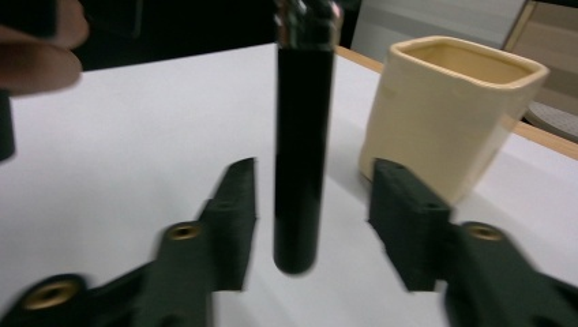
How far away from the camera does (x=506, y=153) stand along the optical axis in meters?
0.306

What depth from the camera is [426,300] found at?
0.569 feet

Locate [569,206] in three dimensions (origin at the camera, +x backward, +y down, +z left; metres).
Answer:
(-0.248, 0.036, -0.237)

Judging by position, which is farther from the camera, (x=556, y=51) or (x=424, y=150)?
(x=556, y=51)

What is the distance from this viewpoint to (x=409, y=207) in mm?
73

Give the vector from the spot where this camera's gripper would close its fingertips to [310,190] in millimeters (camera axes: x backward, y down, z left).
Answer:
(29, 1, 3)

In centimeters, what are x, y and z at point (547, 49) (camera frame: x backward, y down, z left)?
(-109.1, -42.1, -96.0)

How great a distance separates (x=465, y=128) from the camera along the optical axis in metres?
0.173

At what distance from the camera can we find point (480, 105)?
0.534 feet

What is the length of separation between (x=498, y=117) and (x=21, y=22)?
0.678 ft

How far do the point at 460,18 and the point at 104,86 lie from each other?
55.56 inches

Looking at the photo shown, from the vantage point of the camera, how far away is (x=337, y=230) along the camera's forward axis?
210 millimetres

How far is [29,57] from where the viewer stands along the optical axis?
8.9 cm

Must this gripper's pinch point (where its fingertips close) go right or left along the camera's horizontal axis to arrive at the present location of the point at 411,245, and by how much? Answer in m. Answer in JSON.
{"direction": "right", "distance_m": 0.022}

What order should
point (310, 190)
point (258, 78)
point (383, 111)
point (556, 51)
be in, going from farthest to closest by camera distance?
point (556, 51), point (258, 78), point (383, 111), point (310, 190)

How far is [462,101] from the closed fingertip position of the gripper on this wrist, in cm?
11.2

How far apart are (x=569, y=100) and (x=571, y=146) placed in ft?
3.402

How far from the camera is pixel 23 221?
197 millimetres

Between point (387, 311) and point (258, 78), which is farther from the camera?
point (258, 78)

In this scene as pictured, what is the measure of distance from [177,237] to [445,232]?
2.45 inches

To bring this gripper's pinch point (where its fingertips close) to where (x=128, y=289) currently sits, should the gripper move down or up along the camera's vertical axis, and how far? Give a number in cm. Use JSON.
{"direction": "down", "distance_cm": 2.0}

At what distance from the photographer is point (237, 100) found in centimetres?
35.7

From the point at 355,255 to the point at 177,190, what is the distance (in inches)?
5.56

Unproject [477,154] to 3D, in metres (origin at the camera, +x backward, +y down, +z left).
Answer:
(-0.185, -0.005, -0.119)

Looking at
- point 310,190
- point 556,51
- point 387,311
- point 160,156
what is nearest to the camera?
point 310,190

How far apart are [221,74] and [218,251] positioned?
383 mm

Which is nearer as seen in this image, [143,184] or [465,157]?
[465,157]
